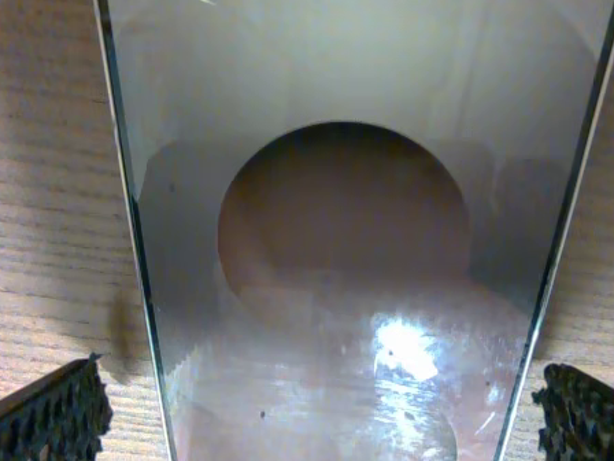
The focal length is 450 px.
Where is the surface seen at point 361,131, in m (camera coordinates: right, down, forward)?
(0.010, -0.017, 0.077)

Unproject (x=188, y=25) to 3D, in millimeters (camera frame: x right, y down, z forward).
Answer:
(-19, -33, 73)

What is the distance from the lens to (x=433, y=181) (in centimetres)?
8.0

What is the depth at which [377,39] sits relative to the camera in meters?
0.071

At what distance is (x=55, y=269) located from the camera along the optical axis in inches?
3.82

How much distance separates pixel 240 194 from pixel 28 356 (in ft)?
0.223

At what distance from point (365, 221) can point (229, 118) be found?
0.031 meters

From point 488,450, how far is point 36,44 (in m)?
0.129

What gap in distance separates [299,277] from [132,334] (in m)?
0.042

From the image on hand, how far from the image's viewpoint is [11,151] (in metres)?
0.087

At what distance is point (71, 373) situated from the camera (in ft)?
0.283

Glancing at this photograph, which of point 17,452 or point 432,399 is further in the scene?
point 432,399

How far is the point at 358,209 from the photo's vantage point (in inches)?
3.27

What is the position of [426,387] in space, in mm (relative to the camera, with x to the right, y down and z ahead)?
(27, 36, 99)

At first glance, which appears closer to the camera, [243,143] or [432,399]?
[243,143]

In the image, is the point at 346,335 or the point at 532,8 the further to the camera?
the point at 346,335

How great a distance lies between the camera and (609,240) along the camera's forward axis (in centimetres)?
8.6

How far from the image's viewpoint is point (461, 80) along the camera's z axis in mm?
73

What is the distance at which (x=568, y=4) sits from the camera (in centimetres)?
6.7

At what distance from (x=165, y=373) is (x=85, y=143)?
0.173 feet

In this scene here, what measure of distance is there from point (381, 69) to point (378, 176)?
1.8 centimetres
